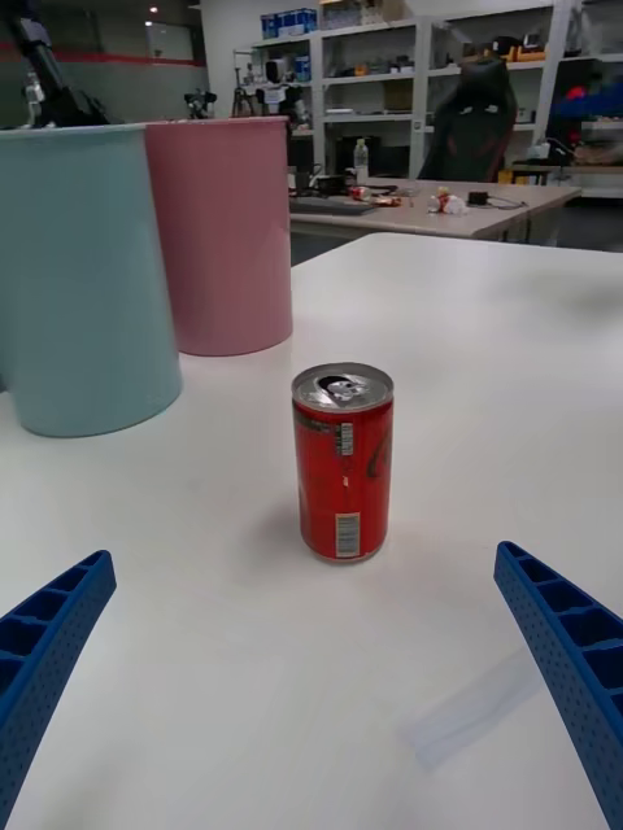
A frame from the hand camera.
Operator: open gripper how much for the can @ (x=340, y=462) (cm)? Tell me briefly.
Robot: Approximately 4.9 centimeters.
